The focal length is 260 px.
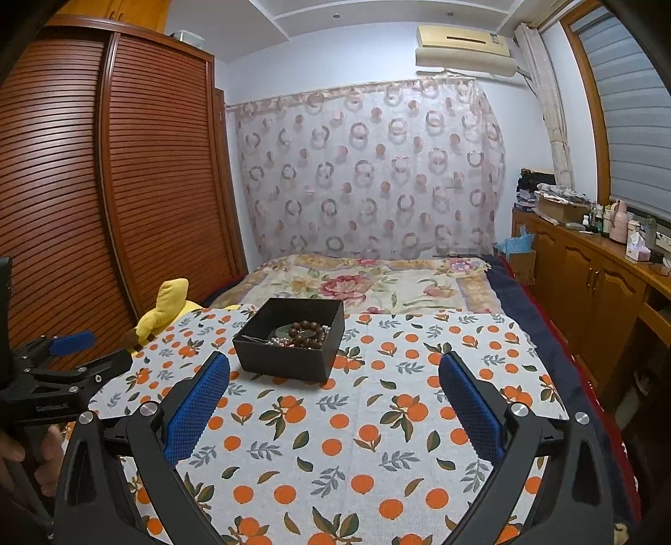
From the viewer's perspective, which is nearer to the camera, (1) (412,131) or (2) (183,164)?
(2) (183,164)

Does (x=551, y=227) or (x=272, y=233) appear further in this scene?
(x=272, y=233)

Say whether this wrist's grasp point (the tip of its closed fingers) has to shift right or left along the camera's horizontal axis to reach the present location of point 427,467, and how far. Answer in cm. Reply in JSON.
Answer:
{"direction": "right", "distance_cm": 8.8}

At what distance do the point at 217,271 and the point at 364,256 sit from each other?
1321mm

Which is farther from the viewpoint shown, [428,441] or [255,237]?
[255,237]

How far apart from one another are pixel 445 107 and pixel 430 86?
22.2cm

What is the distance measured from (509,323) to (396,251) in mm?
1859

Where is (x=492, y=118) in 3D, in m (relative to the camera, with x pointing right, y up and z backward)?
(1.310, 1.364, -1.508)

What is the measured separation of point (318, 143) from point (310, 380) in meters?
2.088

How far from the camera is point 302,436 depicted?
24.3 centimetres

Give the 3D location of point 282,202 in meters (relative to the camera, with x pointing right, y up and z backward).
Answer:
(-0.457, 0.724, -2.210)

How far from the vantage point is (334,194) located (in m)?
2.100

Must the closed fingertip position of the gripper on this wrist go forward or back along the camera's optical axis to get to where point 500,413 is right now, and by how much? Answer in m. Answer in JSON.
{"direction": "back", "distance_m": 0.066}

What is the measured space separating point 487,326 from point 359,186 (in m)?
1.872

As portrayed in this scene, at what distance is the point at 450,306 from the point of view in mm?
961

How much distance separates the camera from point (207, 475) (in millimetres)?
188

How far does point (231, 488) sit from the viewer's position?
0.178 m

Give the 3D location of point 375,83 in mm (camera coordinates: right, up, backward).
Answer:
(343, 1644, -1644)

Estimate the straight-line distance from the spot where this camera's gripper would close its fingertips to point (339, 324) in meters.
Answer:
0.255

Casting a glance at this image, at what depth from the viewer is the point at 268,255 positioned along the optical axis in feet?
7.997

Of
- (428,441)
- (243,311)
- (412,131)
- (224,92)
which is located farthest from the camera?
(224,92)

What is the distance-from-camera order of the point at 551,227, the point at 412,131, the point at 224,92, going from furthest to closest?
the point at 224,92 > the point at 412,131 > the point at 551,227

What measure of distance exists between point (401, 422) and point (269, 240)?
231.0cm

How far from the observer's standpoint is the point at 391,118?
68.95 inches

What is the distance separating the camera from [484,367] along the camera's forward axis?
11.62 inches

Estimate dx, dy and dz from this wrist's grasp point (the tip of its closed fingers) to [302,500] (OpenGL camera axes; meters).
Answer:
(-0.029, -0.160, -0.041)

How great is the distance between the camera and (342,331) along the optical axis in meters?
0.399
